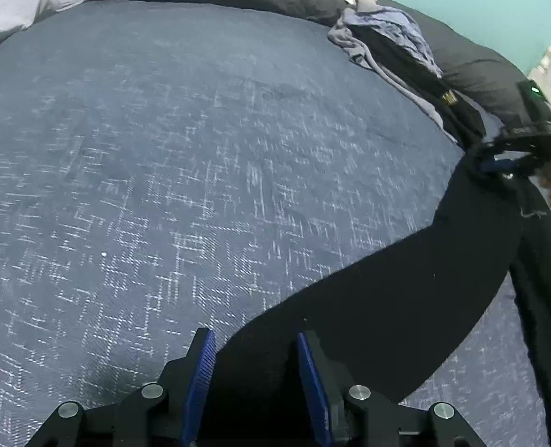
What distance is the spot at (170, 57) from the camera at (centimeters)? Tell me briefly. In camera coordinates, the spot at (170, 57) has a depth of 31.6 centimeters.
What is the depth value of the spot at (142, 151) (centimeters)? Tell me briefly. From the viewpoint of this photo, the spot at (142, 151) is 18.9 centimeters away.
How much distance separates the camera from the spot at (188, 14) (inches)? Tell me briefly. The camera is separated from the spot at (188, 14) by 19.4 inches.
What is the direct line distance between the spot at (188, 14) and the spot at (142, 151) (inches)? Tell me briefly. From the spot at (188, 14) to the spot at (142, 151) it is 20.6 inches.
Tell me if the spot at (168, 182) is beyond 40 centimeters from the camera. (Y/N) N.
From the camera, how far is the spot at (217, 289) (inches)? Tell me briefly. The depth of the spot at (217, 289) is 5.6 inches.
